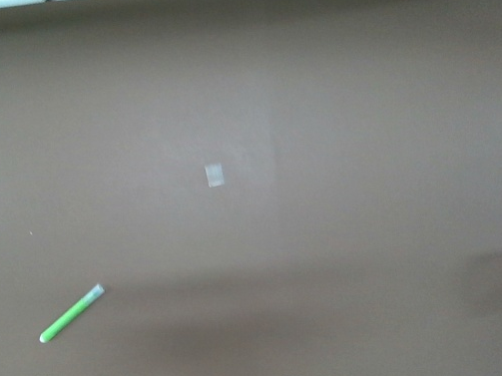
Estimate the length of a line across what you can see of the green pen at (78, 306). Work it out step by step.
True size ≈ 13.7 cm
Edge pixels: (40, 341), (102, 286)
Apparent size = √((102 - 40)² + (341 - 286)²) = 83 px
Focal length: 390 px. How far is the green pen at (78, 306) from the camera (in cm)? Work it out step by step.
Distance from the camera = focal length × true size / apparent size = 390 × 13.7 / 83 = 64.4 cm
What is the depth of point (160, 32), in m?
0.57
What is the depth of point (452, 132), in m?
0.56
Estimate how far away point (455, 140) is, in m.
0.56
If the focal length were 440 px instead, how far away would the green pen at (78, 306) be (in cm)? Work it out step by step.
Distance from the camera = focal length × true size / apparent size = 440 × 13.7 / 83 = 72.6 cm
